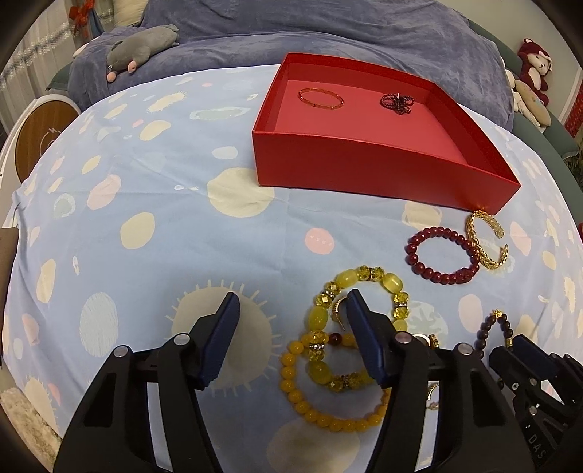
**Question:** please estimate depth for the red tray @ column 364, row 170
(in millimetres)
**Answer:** Close to 144 millimetres.

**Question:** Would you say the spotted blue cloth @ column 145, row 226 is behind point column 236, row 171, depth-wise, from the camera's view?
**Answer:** No.

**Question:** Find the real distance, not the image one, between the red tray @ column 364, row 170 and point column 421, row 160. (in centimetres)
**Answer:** Roughly 4.1 centimetres.

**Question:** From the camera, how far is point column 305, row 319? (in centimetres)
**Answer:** Maybe 11.9 centimetres.

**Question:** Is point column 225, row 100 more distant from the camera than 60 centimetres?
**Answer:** No.

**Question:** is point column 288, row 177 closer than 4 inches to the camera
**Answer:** No.

